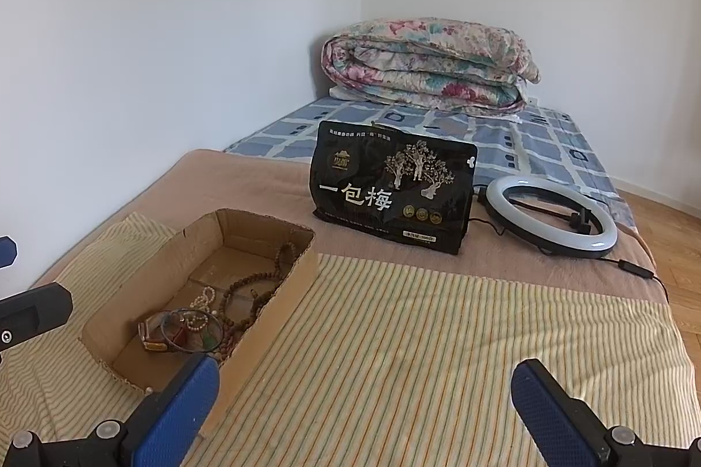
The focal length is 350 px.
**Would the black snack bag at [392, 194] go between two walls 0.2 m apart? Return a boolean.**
true

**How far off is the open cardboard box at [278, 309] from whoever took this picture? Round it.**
That's 34 cm.

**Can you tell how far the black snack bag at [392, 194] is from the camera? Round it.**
48 cm.

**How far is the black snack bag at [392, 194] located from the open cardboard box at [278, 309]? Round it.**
approx 23 cm

